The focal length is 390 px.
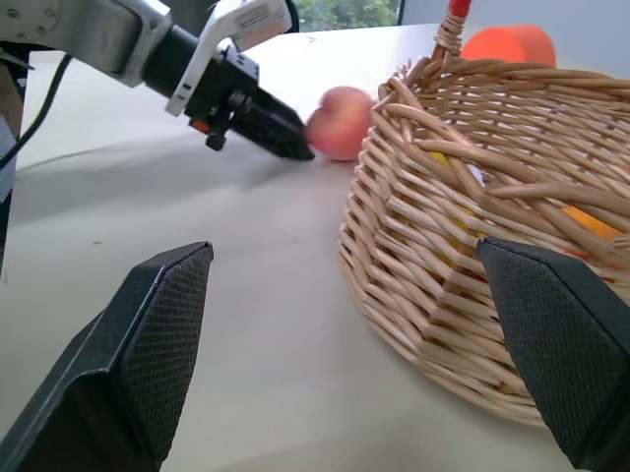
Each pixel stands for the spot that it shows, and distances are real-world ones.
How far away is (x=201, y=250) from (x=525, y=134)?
0.845 ft

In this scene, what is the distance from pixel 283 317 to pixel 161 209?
0.128m

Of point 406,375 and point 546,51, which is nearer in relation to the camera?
point 406,375

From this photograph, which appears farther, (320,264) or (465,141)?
(320,264)

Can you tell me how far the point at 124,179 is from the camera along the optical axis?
0.985ft

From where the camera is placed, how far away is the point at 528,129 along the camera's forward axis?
266mm

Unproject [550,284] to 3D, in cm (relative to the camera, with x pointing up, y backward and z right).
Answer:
(-0.9, -7.2, 4.5)

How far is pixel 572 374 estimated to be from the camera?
6.7 cm

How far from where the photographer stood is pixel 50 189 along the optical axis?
28.8cm

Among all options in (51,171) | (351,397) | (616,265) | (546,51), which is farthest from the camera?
(546,51)

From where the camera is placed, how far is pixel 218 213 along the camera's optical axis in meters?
0.272

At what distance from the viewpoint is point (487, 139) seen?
10.81 inches

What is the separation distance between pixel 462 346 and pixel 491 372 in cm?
1.5

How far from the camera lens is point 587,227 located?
116mm

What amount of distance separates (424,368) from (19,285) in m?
0.221

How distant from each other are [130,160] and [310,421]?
0.261 metres

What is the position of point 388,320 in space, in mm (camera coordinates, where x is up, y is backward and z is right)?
(-41, -186, 38)

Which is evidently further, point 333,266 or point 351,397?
point 333,266

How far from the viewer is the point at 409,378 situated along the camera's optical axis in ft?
0.593

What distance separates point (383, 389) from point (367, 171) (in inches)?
4.04

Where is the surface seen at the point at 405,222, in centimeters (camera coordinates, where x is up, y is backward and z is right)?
(0.5, -16.3, 4.0)

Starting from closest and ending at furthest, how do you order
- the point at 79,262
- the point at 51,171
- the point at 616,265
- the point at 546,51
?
1. the point at 616,265
2. the point at 79,262
3. the point at 51,171
4. the point at 546,51

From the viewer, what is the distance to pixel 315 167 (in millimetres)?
326
